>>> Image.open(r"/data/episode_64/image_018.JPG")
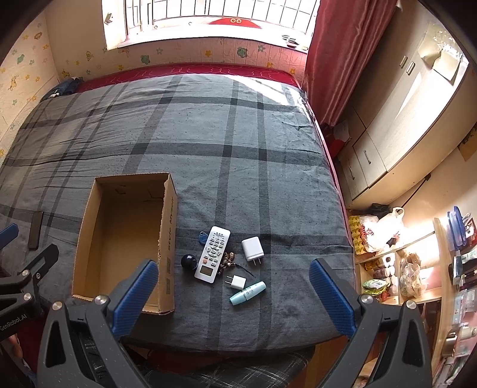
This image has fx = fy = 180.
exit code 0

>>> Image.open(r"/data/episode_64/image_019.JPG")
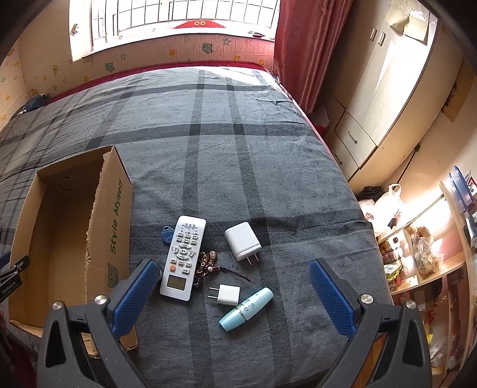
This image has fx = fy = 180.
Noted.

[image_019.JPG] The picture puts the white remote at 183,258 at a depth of 26.0 cm.
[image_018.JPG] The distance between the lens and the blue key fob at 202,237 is 44.7 cm.
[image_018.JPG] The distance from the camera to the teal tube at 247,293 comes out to 38.0 cm.
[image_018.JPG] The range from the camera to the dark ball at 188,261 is 38.8 cm.
